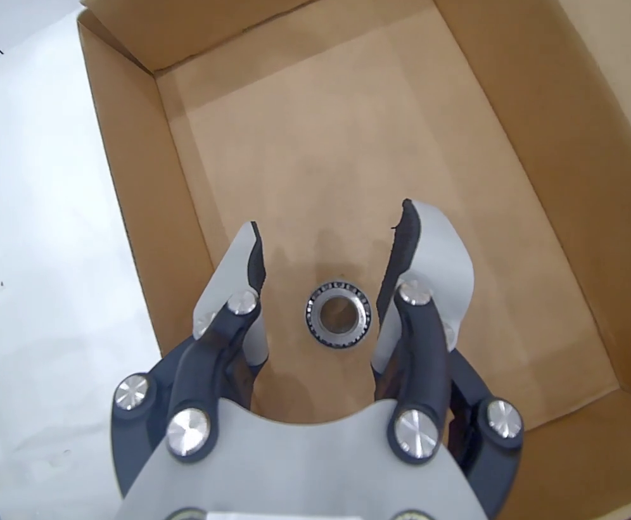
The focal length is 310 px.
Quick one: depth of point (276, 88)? 187 mm
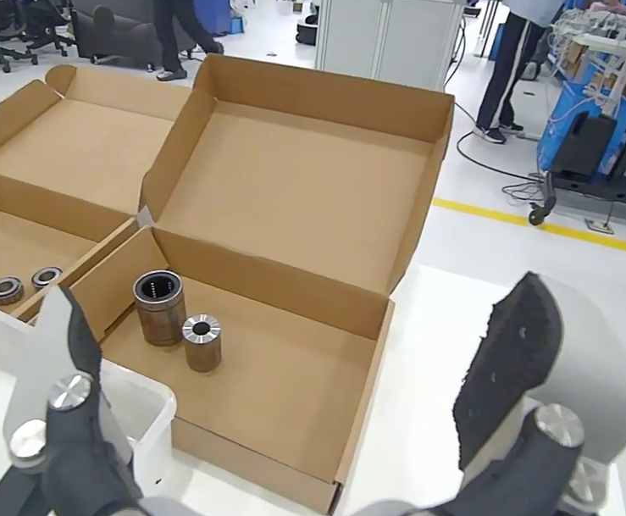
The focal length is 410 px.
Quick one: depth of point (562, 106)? 2360 mm
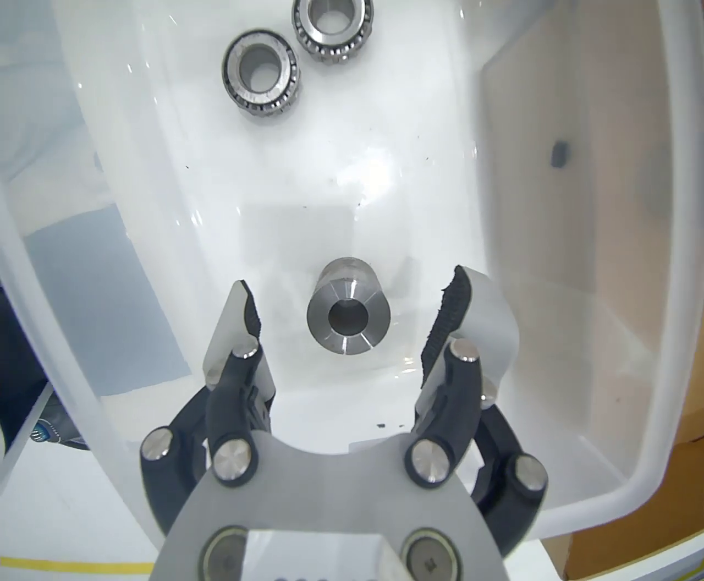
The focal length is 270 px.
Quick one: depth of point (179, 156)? 148 mm
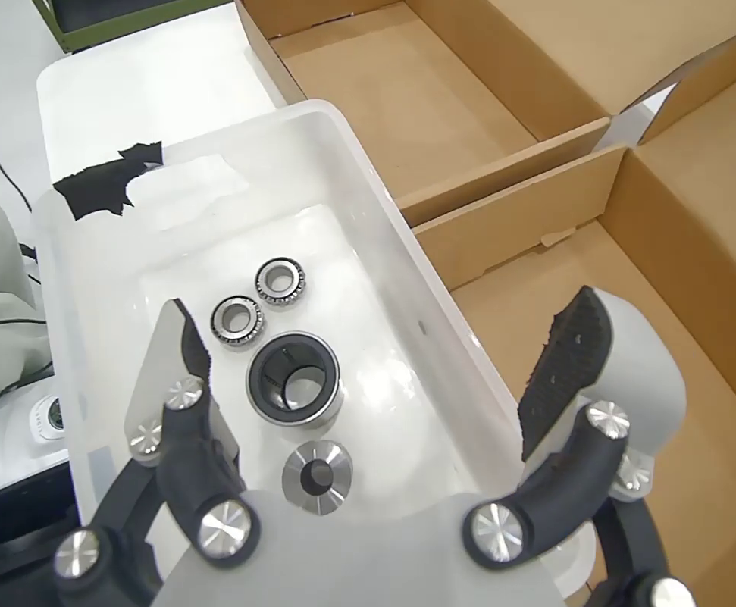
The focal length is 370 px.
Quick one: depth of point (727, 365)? 249 mm
